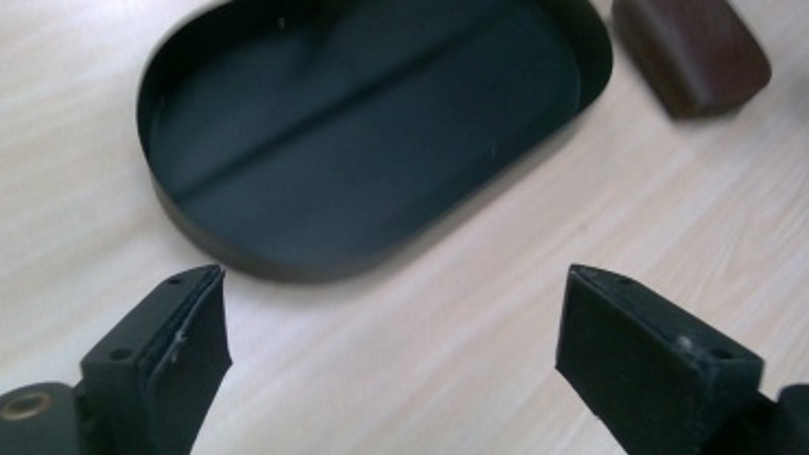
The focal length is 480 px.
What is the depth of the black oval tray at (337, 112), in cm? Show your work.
Real span ≈ 22.6 cm
Edges: (143, 140), (541, 140)
Span in pixels = 541 - 143 = 398 px
Distance from the camera = focal length · real span / span in pixels = 480 · 22.6 / 398 = 27.3 cm
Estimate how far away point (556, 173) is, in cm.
28.4
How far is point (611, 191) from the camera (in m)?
0.288
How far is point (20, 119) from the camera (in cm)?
22.5
